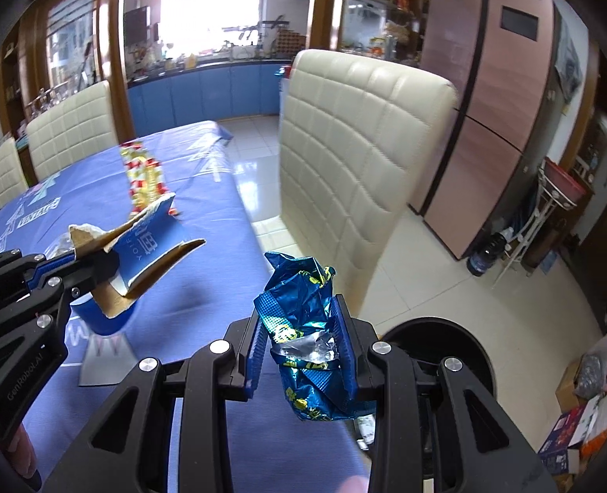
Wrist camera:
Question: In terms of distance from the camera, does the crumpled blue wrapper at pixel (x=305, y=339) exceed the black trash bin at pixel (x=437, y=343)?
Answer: no

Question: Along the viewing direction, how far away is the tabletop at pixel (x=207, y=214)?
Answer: Maybe 28.9 centimeters.

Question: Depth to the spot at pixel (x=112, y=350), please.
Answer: Maybe 15.6 centimeters.

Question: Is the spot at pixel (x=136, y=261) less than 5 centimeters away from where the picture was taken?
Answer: no

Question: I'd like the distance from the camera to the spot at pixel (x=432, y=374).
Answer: About 6.8 centimeters.

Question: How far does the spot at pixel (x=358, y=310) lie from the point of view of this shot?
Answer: I'd estimate 53.1 centimeters.

